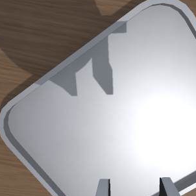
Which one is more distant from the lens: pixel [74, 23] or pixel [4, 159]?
Of pixel [74, 23] and pixel [4, 159], the camera is farther from pixel [4, 159].
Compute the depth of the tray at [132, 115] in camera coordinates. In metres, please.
The camera's distance to the tray at [132, 115] comes out to 0.209m.
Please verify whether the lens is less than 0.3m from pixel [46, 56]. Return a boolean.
true
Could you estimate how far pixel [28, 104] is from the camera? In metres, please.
Along the camera's viewing axis, pixel [28, 104] is 0.212m out.
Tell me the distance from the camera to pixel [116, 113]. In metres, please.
Pixel [116, 113] has a depth from the camera of 0.210m.
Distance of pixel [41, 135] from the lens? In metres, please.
Pixel [41, 135] sits 0.220m from the camera.
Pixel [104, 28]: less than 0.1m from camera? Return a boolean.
false
